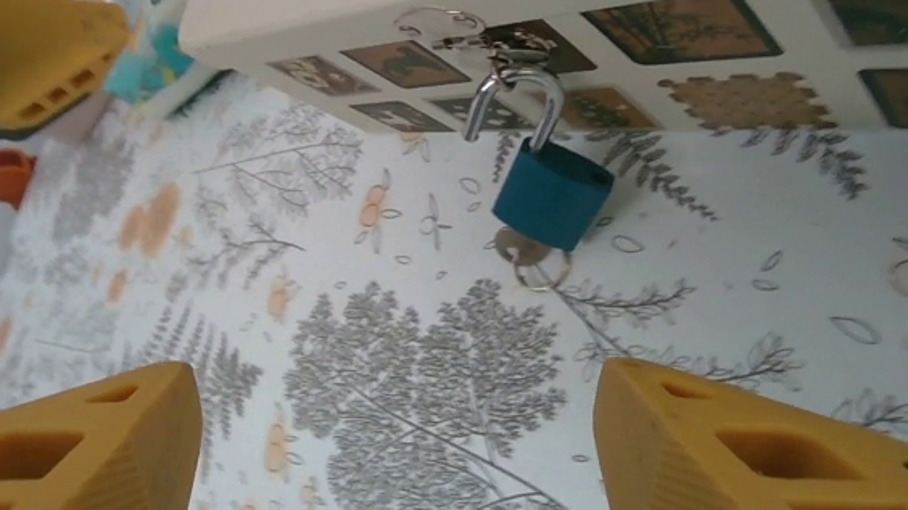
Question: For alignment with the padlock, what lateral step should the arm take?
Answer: right by 0.039 meters

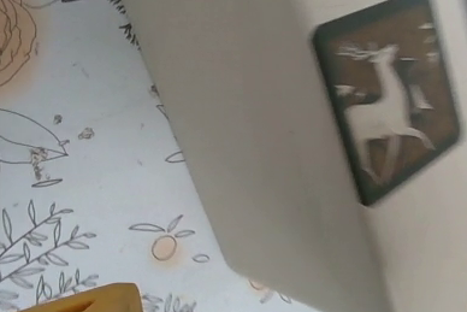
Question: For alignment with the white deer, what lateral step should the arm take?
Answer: right by 0.017 meters

